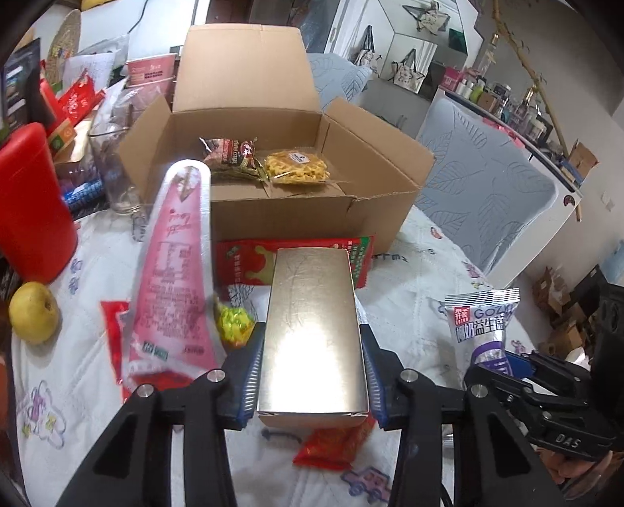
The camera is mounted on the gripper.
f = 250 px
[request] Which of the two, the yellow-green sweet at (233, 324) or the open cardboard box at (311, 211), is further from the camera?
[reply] The open cardboard box, it's more distant.
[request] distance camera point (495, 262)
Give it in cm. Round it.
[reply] Around 52 cm.
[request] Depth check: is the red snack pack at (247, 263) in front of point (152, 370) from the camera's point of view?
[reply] No
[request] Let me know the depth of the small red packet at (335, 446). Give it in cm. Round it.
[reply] It's about 11 cm away.
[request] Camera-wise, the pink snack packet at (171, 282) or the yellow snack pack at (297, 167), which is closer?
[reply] That would be the pink snack packet.
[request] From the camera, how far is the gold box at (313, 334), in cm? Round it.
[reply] I'd say 10 cm.
